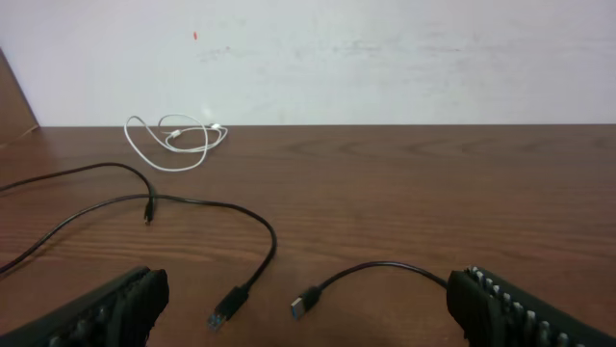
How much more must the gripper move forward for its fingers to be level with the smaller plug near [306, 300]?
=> 0.124 m
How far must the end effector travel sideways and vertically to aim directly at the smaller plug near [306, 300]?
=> left 0.003 m / down 0.145 m
